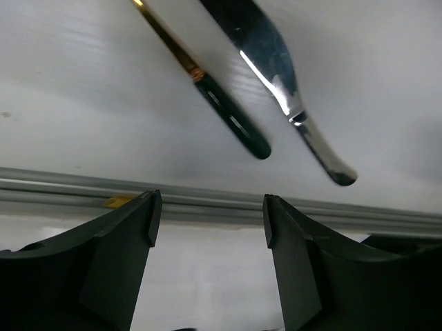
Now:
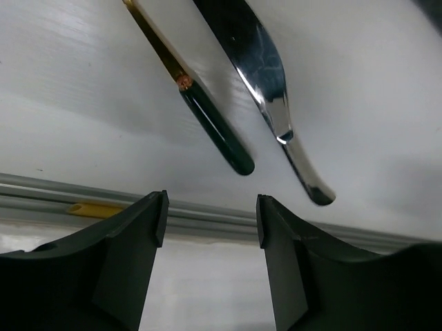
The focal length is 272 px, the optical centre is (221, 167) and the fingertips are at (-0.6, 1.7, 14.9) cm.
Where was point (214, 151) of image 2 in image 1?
[231, 138]
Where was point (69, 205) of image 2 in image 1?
[105, 199]
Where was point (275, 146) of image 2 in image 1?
[290, 128]
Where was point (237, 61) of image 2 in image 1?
[242, 49]
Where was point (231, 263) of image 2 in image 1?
[260, 249]
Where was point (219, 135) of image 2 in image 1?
[234, 123]
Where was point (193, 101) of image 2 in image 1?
[206, 91]
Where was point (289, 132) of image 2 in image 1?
[302, 113]
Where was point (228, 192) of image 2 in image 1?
[249, 177]
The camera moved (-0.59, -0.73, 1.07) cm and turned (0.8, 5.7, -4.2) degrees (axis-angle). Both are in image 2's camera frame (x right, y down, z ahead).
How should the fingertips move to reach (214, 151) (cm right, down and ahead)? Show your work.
In image 1: (231, 138)
Lens distortion: small
Without the rotation = (231, 138) rotated by (-0.8, -5.7, 4.2) degrees = (206, 142)
Shift in y = 142 - 151 = -9 px, too small to triangulate
Estimated depth: about 18.0 cm
Right of the camera = (x - centre x) * depth / focal length = (214 - 221) * 18.0 / 272 = -0.5 cm
Down from the camera = (y - centre y) * depth / focal length = (151 - 167) * 18.0 / 272 = -1.1 cm
From the fingertips = (right, down, depth) - fingertips = (-0.5, -1.1, 18.0) - (-0.6, 1.7, 14.9) = (0.1, -2.8, 3.1) cm
Between the fingers? no
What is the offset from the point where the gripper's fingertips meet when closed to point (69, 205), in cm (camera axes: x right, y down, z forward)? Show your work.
In image 1: (105, 199)
Lens distortion: small
Without the rotation = (105, 199) rotated by (-0.8, -5.7, 4.2) degrees = (69, 194)
Shift in y = 194 - 205 = -11 px
Pixels from centre = 194 - 167 = 27 px
Depth = (focal length * move down - pixels from centre * move ahead) / shift = (272 * (-0.73) - 27 * 1.07) / (-11) = (-198.56 - 28.89) / (-11) = -227.45 / (-11) = 20.7 cm
Right of the camera = (x - centre x) * depth / focal length = (69 - 221) * 20.7 / 272 = -11.6 cm
Down from the camera = (y - centre y) * depth / focal length = (205 - 167) * 20.7 / 272 = 2.9 cm
From the fingertips = (right, down, depth) - fingertips = (-11.6, 2.9, 20.7) - (-0.6, 1.7, 14.9) = (-11.0, 1.2, 5.8) cm
Between the fingers? no
